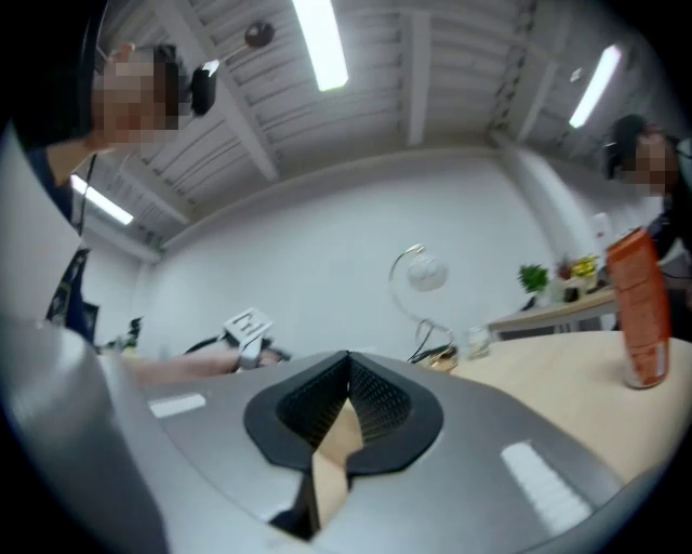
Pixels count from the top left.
Prompt: Tell me which of the surface at (378, 267) and the surface at (409, 166) is more distant from the lens. Answer in a sentence.
Response: My answer is the surface at (409, 166).

Prompt: In terms of distance from the camera, does the surface at (368, 252) exceed the surface at (314, 197)?
Response: no

Prompt: From the camera's point of view, is the surface at (467, 301) or the surface at (287, 341) farther away? Answer in a sentence.
Response: The surface at (287, 341) is the more distant one.

Prompt: i need the depth for the surface at (431, 249)
Answer in a sentence.
Response: That's 125 cm.

Prompt: The surface at (287, 341) and the surface at (431, 249): distance? Tell me briefly.
Response: About 146 cm, straight-line.

Prompt: How far is the surface at (368, 252) from the surface at (467, 301)? Tell me briefly.
Response: About 89 cm apart.

